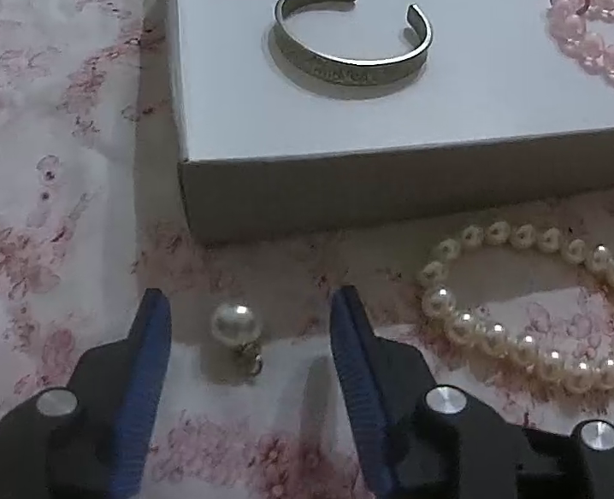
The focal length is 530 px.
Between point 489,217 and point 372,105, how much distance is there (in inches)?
2.36

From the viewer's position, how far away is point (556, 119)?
190 millimetres

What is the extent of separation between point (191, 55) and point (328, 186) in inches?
3.90

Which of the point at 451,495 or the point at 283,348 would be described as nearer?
the point at 451,495

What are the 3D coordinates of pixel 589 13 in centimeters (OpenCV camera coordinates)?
(16.1, -12.3, 24.0)

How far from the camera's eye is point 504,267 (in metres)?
0.152

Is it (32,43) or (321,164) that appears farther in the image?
(32,43)

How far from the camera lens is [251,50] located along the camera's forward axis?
0.198 meters

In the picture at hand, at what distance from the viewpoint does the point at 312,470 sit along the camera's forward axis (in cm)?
11.8

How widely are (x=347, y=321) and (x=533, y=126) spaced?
0.128 metres

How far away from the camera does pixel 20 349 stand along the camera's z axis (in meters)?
0.126

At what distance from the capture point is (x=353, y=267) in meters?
0.149

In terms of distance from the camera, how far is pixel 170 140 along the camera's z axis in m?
0.171

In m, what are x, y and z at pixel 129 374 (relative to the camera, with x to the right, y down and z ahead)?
(-0.030, 0.022, 0.085)

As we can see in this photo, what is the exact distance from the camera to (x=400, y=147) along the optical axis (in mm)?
128

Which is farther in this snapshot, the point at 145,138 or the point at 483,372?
the point at 145,138

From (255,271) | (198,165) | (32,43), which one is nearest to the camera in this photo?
(198,165)

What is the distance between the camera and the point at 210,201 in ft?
0.432

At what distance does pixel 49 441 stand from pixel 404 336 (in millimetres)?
96

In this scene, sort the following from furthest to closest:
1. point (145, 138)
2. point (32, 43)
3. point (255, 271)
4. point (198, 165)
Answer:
point (32, 43) → point (145, 138) → point (255, 271) → point (198, 165)

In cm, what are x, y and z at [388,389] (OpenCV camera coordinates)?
(1.4, 2.3, 8.5)

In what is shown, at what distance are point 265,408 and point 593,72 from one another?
205 millimetres

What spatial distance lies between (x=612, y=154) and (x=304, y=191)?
10.4cm
